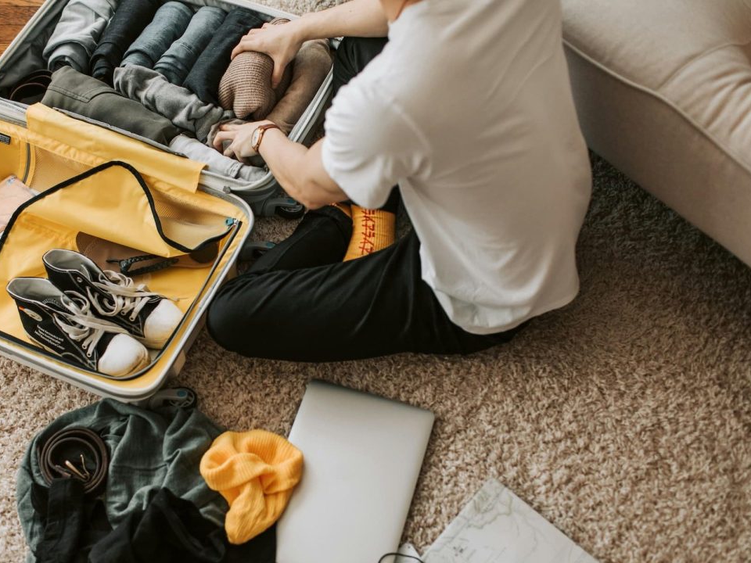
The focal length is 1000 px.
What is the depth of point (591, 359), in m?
1.781
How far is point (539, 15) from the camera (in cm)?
128.4
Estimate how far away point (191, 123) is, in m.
1.908
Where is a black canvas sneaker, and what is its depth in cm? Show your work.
Pixel: (75, 328)
Edge pixels: (6, 285), (141, 367)
Apparent size = √((141 − 6)² + (367 − 285)²) = 158 px
Real size ≈ 27.5 cm
Distance = focal length × real size ÷ apparent size = 1000 × 27.5 ÷ 158 = 174.1 cm
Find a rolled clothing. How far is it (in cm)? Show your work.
Pixel: (106, 105)
Edge pixels: (51, 83), (177, 135)
Apparent size = √((177 − 51)² + (135 − 83)²) = 136 px
Real size ≈ 26.1 cm
Distance = focal length × real size ÷ apparent size = 1000 × 26.1 ÷ 136 = 191.9 cm
